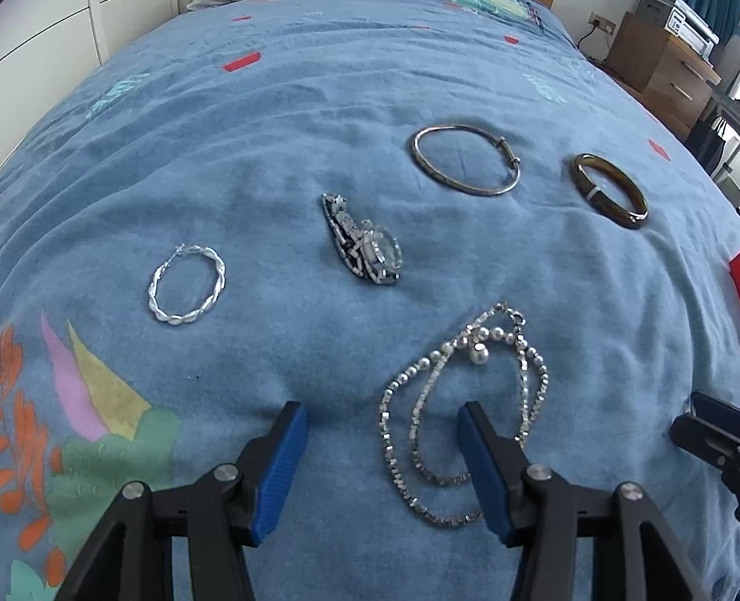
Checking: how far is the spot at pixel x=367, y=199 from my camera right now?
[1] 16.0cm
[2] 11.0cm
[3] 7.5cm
[1] 16.0cm
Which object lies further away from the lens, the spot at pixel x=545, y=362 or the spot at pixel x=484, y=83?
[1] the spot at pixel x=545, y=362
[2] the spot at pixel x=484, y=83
[2] the spot at pixel x=484, y=83
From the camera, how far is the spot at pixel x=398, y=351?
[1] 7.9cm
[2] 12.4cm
[2] 12.4cm
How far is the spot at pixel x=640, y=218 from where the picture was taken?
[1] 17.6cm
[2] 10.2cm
[1] 17.6cm
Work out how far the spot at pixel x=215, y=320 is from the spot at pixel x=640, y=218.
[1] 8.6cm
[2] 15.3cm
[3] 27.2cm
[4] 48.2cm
[3] 27.2cm
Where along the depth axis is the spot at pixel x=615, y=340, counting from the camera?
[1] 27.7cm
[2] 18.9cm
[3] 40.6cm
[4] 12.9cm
[4] 12.9cm
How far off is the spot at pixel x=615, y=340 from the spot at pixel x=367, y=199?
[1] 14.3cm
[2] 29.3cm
[1] 14.3cm
